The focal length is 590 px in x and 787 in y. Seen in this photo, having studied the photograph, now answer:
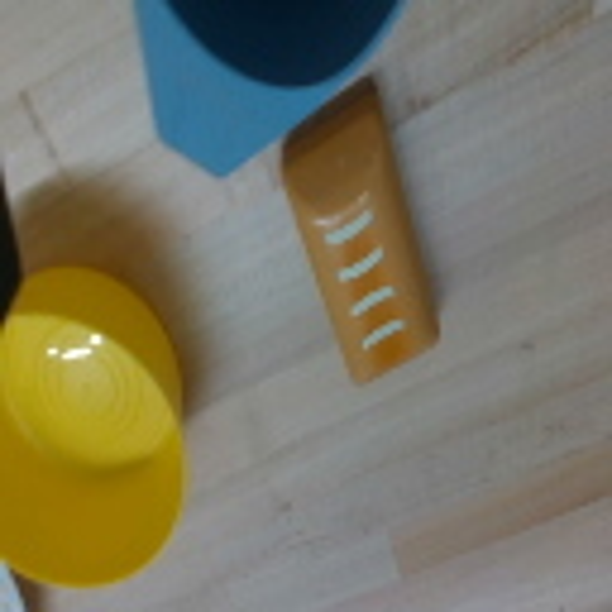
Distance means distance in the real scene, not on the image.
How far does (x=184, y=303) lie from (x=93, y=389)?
0.062 meters

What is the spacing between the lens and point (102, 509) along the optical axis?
0.310 meters

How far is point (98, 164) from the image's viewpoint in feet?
0.859

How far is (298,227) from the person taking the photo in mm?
256

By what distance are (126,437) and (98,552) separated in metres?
0.044

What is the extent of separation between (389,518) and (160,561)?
13.8cm

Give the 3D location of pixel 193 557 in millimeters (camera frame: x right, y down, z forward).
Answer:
(-68, 114, 356)

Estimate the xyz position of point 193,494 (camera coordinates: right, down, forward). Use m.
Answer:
(-0.065, 0.081, 0.338)

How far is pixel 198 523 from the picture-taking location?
34.6 cm

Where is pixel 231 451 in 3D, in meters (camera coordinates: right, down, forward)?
(-0.041, 0.061, 0.327)

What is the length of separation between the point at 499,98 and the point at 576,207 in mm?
58

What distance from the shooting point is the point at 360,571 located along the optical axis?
0.365 metres

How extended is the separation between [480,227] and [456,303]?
3.2cm

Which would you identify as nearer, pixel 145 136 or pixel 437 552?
pixel 145 136

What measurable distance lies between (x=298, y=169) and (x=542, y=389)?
0.166 m

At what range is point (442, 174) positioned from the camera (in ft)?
0.882

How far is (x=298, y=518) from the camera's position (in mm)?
347

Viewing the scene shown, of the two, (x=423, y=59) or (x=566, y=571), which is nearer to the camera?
(x=423, y=59)

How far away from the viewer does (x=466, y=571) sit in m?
0.368

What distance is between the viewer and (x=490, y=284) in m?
0.292
